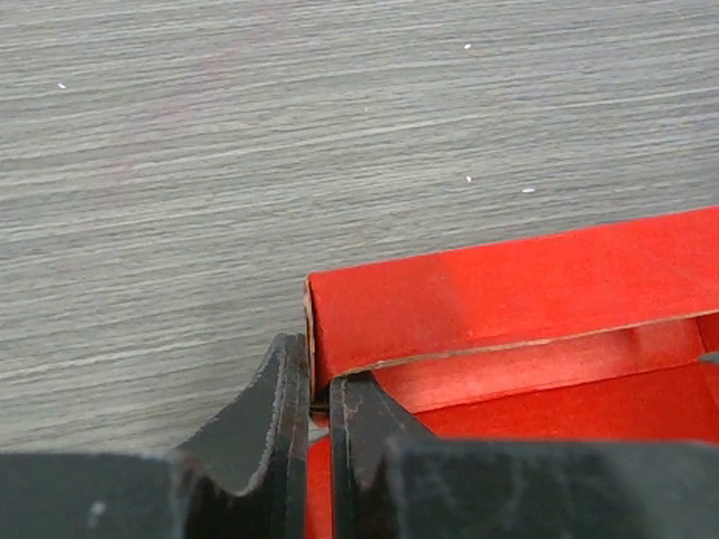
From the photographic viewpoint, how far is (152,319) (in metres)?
0.194

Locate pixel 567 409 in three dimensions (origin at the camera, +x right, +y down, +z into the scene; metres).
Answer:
(0.061, 0.041, 0.181)

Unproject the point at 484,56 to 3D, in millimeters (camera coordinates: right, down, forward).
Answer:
(48, -82, 238)

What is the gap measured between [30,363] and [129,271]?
0.042 m

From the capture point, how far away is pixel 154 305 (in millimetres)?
195

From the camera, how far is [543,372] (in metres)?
0.182

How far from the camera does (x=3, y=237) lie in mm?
198

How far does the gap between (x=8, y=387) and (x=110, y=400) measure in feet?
0.106

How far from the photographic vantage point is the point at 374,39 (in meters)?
0.237

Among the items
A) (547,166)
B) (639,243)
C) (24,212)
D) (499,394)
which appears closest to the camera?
(639,243)

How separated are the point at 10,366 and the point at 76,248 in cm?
4.3

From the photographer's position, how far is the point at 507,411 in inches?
7.00

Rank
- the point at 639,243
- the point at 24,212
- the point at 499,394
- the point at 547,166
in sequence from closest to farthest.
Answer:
the point at 639,243 < the point at 499,394 < the point at 24,212 < the point at 547,166

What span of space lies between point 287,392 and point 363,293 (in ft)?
0.081

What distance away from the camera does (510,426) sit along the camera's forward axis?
6.99 inches

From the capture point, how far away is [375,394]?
0.345ft

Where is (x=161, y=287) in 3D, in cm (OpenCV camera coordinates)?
(-6.5, 0.6, 19.8)

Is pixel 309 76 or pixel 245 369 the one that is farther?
pixel 309 76

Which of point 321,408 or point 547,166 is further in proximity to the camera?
point 547,166

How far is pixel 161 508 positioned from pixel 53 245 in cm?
19.2

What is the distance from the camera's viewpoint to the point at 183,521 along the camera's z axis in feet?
0.113

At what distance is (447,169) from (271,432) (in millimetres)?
153

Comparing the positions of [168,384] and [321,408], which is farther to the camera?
[168,384]
